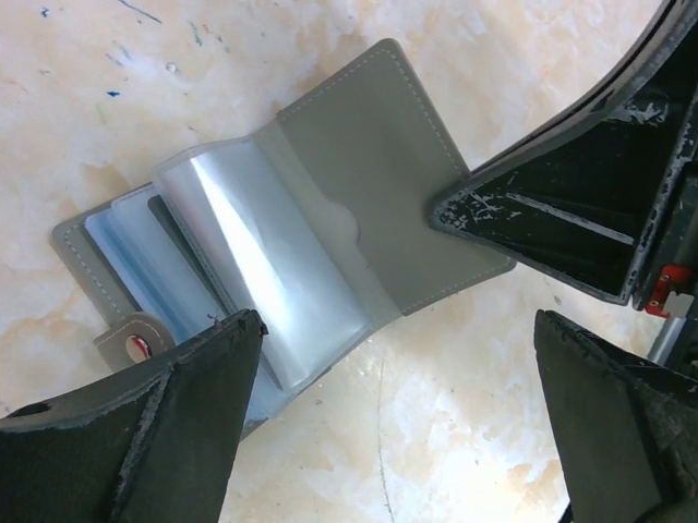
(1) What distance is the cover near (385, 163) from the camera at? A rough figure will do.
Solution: 190 mm
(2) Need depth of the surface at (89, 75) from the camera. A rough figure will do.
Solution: 189 mm
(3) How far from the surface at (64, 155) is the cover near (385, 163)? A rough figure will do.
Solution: 119 mm
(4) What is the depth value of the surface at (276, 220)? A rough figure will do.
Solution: 191 mm
